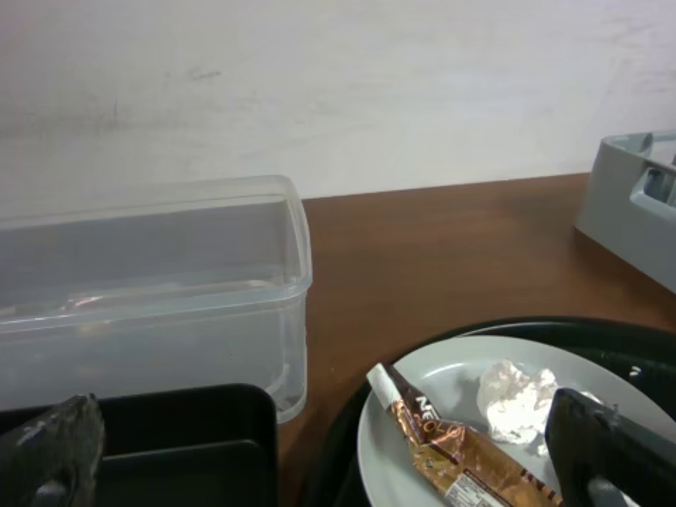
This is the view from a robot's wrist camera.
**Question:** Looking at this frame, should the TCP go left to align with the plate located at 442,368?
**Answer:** nope

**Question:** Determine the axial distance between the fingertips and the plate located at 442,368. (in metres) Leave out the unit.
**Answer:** 0.185

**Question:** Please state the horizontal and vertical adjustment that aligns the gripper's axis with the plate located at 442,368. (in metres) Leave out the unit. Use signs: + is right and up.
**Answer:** (0.082, -0.142)

